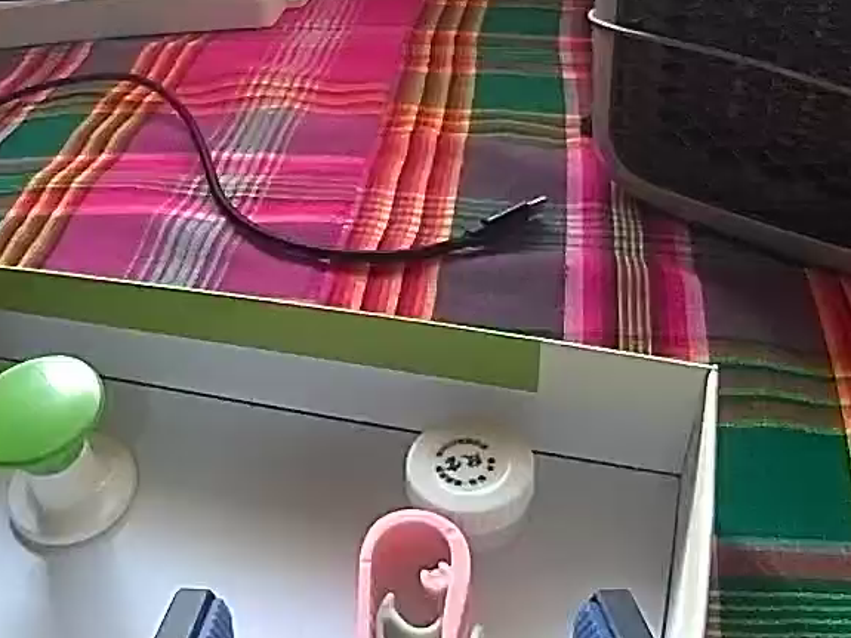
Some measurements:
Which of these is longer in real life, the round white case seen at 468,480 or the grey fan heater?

the grey fan heater

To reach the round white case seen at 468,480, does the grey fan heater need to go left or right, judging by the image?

left

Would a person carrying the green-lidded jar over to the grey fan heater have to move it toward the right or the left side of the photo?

right

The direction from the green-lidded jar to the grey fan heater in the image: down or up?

up

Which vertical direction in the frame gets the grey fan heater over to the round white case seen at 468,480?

down

